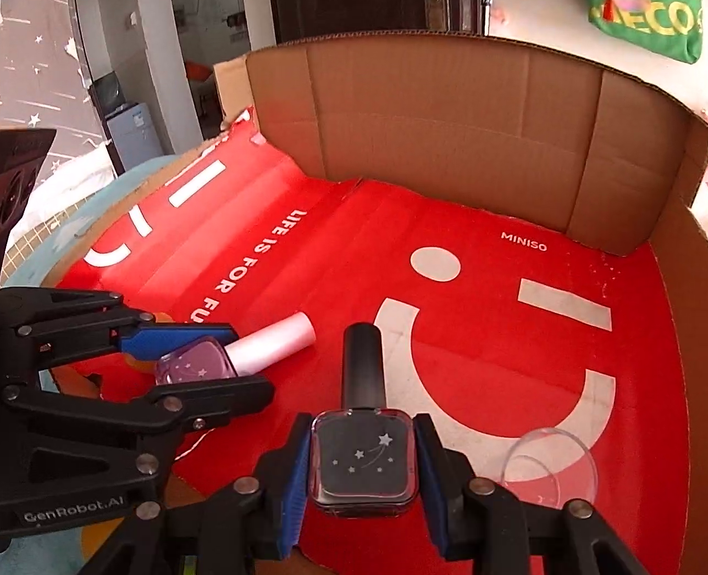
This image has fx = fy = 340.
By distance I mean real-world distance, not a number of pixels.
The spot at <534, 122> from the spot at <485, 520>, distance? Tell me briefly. About 226 mm.
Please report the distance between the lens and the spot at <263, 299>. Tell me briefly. Maybe 195 mm.
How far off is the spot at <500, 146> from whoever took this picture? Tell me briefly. 208 mm.
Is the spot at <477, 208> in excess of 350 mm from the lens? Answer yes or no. No.
